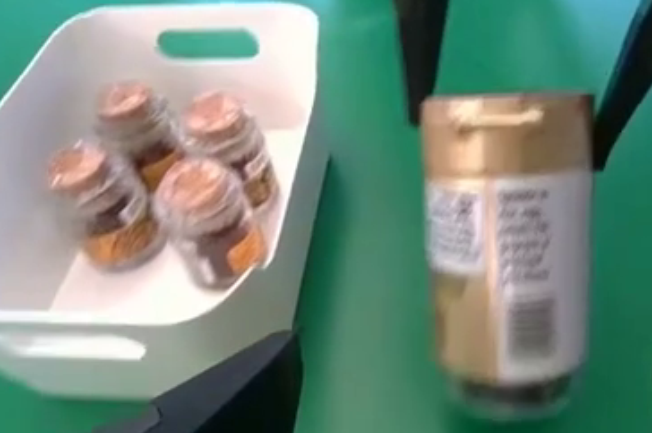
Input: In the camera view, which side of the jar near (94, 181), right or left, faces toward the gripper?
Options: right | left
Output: right
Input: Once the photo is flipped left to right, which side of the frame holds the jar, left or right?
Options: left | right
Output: right
